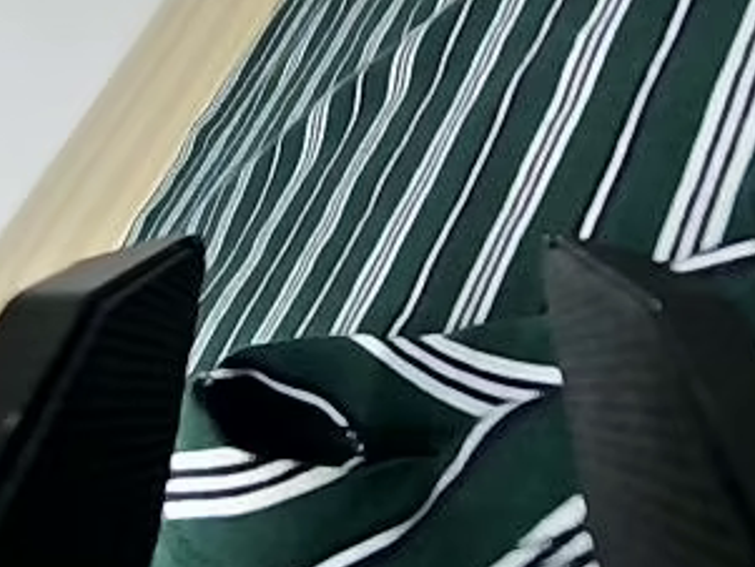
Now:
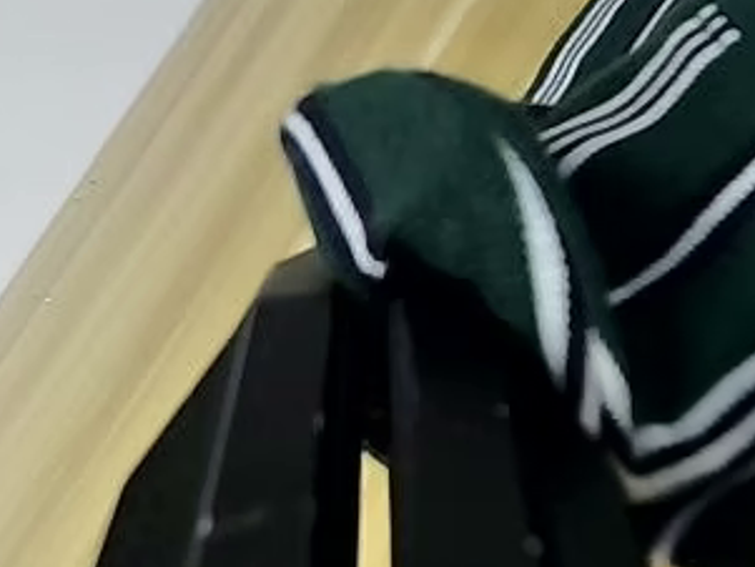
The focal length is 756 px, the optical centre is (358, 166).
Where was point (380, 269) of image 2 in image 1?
moved
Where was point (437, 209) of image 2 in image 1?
moved
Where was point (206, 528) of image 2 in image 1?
on the gripper
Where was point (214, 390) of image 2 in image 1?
on the gripper
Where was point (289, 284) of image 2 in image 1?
on the gripper
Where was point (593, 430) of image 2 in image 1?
on the gripper
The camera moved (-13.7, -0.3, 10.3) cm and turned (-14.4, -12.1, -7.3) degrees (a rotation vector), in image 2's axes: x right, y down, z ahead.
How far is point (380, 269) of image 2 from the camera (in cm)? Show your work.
In image 1: it moved, so can't triangulate
Depth by eye: about 7.1 cm
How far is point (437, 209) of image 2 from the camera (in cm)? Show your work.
In image 1: it moved, so can't triangulate
Depth by eye: about 7.2 cm
